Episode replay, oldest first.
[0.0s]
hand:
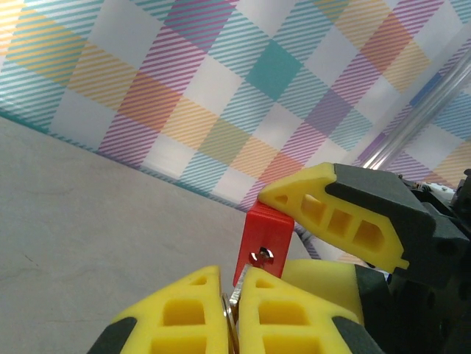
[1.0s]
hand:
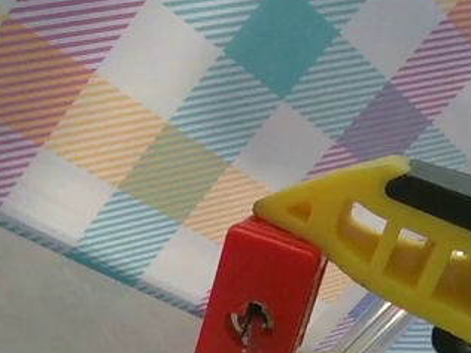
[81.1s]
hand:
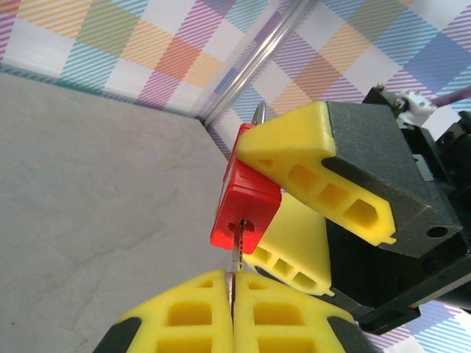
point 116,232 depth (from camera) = 38 centimeters.
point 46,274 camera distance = 29 centimeters.
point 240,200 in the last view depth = 11 centimeters.
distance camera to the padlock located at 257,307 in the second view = 12 centimeters.
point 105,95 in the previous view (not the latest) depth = 56 centimeters.
